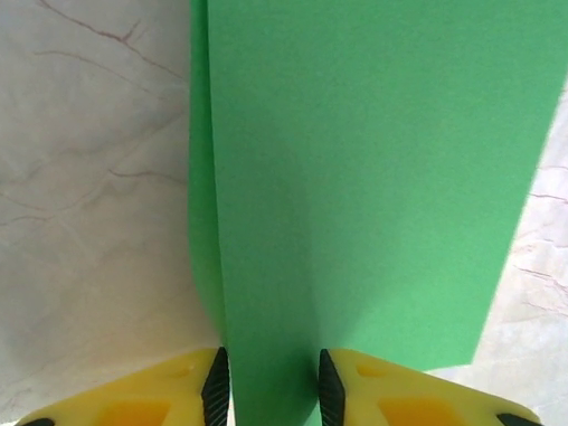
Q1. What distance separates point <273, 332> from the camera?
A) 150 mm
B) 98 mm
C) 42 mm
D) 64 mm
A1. B

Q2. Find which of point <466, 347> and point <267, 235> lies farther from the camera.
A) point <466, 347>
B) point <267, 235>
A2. A

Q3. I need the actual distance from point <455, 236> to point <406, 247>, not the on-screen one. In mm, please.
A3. 16 mm

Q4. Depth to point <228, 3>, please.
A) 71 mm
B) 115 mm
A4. A

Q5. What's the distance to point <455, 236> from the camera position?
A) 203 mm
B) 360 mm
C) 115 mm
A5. C

